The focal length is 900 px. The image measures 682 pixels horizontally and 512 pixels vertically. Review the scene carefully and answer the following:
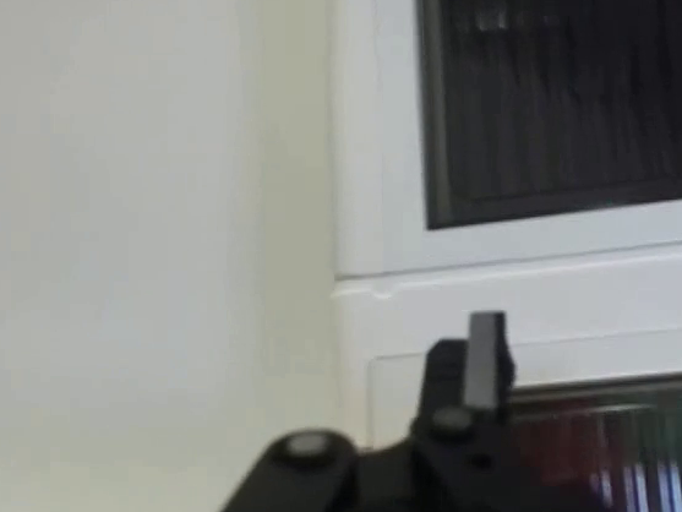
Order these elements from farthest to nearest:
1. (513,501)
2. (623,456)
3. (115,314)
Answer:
(115,314) → (623,456) → (513,501)

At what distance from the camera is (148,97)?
0.616 metres

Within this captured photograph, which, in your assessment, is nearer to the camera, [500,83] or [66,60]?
[500,83]

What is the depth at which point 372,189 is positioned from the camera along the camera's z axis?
1.140 ft

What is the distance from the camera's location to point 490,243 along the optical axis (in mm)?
327

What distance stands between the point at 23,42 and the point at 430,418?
0.625 meters

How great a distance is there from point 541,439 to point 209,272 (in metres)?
0.303

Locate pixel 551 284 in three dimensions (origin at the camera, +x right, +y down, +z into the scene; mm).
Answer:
(76, 10, 316)

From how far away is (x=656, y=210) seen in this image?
30.7 cm

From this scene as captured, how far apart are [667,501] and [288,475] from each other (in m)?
0.229

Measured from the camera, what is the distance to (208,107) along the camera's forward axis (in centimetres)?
60.0

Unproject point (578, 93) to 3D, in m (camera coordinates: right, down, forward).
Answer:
(0.090, -0.062, 0.331)

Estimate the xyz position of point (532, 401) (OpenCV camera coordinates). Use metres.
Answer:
(0.068, 0.052, 0.316)

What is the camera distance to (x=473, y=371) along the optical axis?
0.140 metres

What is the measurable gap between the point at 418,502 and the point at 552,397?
0.209 metres

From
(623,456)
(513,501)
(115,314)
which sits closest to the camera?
(513,501)

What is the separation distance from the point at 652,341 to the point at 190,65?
401mm

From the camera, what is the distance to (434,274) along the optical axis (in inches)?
13.10

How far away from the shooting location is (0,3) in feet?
2.290

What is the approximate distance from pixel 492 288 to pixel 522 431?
0.174ft

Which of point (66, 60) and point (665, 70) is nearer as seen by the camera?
point (665, 70)

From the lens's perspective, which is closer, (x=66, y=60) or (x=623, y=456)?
(x=623, y=456)

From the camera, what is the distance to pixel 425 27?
356 millimetres
